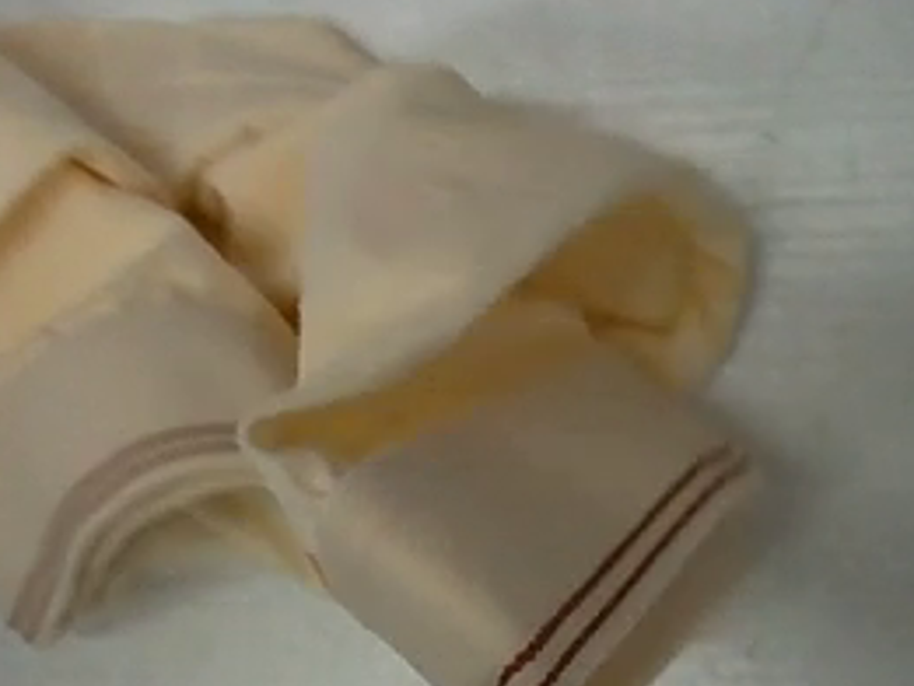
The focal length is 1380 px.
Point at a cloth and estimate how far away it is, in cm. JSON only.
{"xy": [82, 302], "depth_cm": 22.1}
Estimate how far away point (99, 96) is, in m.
0.239
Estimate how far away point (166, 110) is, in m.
0.236
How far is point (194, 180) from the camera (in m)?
0.229
